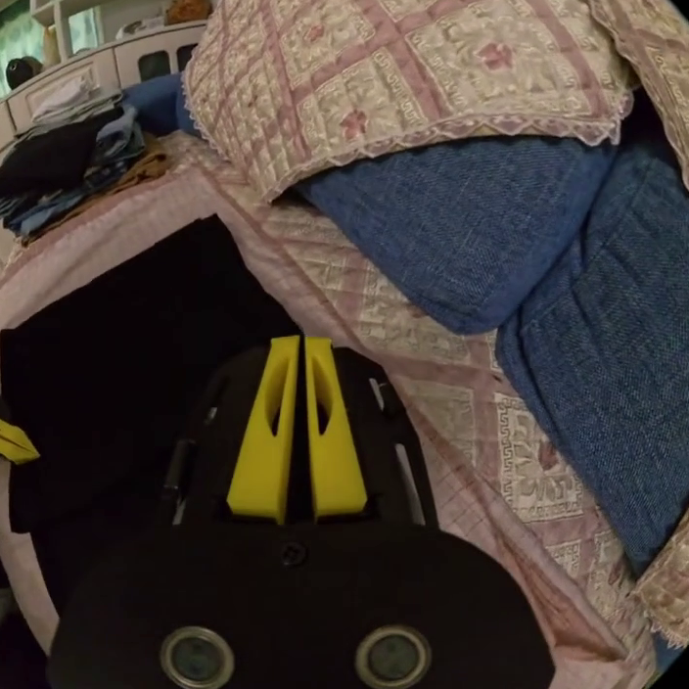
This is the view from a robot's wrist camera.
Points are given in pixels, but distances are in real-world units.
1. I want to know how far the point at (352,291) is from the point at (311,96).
0.267 meters
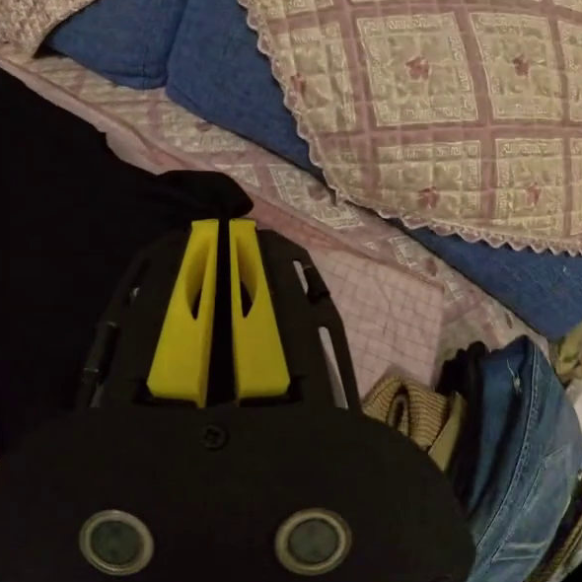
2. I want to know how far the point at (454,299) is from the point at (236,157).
0.471 meters
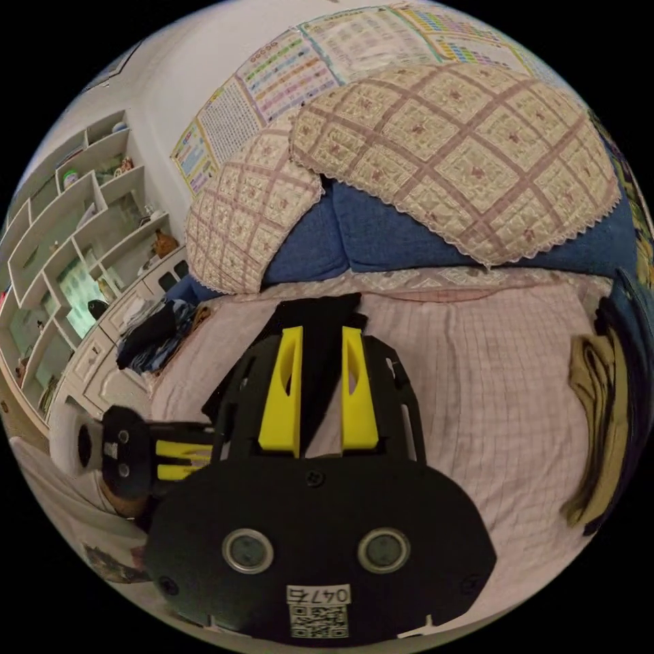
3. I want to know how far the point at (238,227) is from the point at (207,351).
0.515 meters
